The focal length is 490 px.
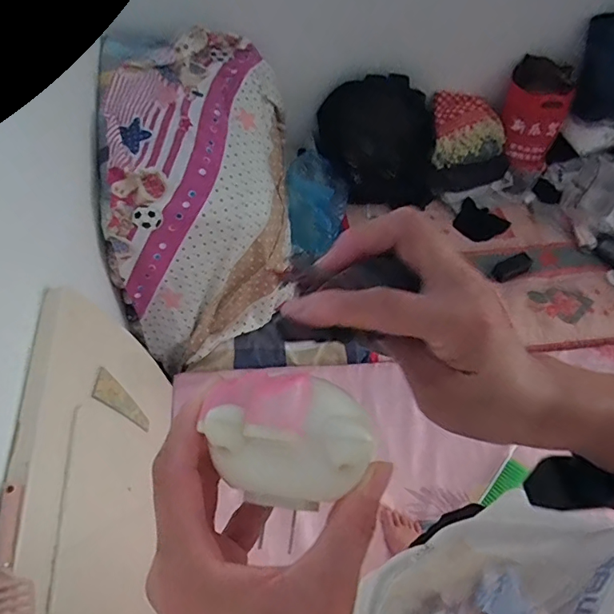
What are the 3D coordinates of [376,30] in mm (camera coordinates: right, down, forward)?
(223, -879, 1560)

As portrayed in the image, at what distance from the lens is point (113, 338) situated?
1.04 metres

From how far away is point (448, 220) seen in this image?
1829 mm

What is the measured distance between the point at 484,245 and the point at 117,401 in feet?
4.80

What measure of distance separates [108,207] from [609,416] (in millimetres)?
1213

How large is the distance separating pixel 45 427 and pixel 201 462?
693 millimetres

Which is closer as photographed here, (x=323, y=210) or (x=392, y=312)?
(x=392, y=312)

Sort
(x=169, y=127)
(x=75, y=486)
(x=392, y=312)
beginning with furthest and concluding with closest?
(x=169, y=127)
(x=75, y=486)
(x=392, y=312)

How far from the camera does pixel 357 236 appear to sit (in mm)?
239

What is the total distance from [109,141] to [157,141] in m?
0.12

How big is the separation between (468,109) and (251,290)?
1020 mm

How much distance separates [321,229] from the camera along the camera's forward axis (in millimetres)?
1541

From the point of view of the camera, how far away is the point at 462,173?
5.922ft

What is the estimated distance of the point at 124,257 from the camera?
124.7 cm

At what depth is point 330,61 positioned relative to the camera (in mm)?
1650

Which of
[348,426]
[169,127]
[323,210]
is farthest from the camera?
[323,210]

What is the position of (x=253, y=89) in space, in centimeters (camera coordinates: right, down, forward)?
(-15.7, -63.4, 142.5)

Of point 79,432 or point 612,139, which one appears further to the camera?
point 612,139

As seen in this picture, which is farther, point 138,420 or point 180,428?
point 138,420

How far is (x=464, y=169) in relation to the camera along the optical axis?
1.80m

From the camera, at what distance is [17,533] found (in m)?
0.68

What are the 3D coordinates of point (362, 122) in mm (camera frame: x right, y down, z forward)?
(198, -657, 1747)

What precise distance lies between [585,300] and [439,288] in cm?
169.7
